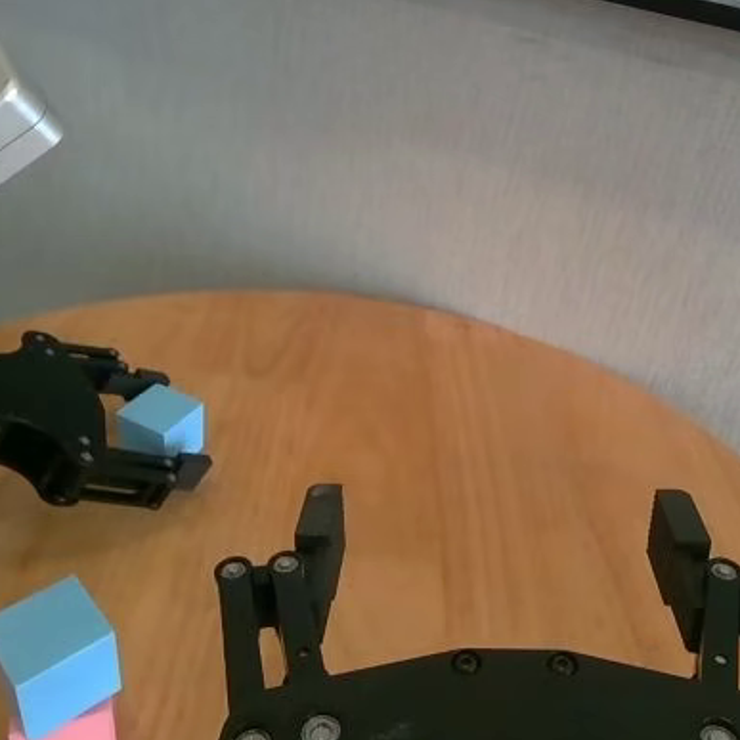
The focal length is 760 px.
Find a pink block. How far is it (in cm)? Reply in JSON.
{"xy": [94, 723], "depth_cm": 24.8}
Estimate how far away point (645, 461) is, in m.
0.45
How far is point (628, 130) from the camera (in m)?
0.47
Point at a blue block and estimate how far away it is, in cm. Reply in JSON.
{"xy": [52, 641], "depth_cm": 23.5}
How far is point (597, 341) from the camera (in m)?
0.54
